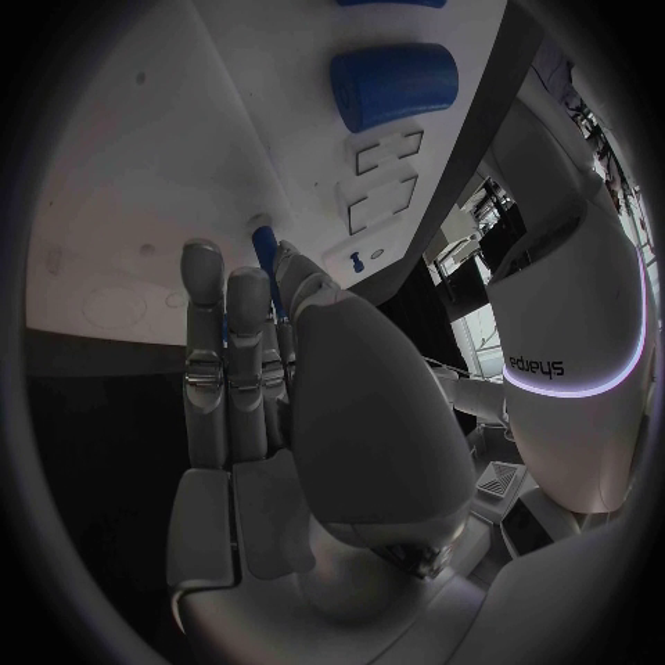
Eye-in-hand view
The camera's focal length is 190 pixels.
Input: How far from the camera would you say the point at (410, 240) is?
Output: 30 cm
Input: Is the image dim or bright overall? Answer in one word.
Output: Dim
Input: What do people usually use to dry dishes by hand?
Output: A dish towel
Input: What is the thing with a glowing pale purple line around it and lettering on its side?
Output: Part of a robot
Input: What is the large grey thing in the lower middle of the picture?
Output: It is a robot hand with jointed fingers.
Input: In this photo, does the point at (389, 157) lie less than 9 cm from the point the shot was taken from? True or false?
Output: false
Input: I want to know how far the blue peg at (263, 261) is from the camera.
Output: 11 cm
